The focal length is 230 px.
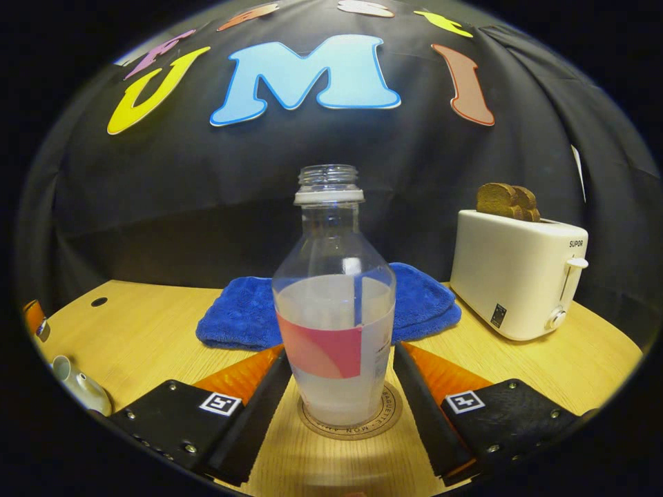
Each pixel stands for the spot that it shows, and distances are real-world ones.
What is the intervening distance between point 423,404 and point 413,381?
0.070ft

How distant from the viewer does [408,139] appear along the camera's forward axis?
34.3cm

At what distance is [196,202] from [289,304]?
1.244 feet

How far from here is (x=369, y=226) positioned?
38.5 cm

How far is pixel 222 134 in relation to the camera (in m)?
0.318

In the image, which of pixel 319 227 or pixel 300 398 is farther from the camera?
pixel 300 398

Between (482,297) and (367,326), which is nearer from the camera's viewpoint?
(367,326)

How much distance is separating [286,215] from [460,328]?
13.44 inches

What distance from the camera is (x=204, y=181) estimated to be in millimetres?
341

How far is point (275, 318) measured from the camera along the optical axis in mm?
262

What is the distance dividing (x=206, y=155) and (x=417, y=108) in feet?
1.376

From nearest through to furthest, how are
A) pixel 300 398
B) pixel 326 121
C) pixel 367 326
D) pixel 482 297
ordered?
pixel 367 326 < pixel 300 398 < pixel 482 297 < pixel 326 121

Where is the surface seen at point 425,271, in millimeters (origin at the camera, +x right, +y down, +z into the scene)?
(193, 53, 416)

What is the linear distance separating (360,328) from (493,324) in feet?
0.807

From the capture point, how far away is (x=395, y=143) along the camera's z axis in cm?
34.5

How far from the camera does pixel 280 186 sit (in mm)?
355

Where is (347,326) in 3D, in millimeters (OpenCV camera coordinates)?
(6, 35, 80)

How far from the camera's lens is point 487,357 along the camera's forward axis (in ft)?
0.562

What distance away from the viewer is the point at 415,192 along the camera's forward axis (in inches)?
14.61

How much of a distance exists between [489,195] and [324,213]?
11.52 inches

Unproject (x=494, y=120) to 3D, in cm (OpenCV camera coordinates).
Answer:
(39.7, -36.8, 33.0)

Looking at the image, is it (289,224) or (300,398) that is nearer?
(300,398)

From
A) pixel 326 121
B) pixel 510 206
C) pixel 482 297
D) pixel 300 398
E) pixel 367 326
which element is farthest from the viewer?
pixel 326 121
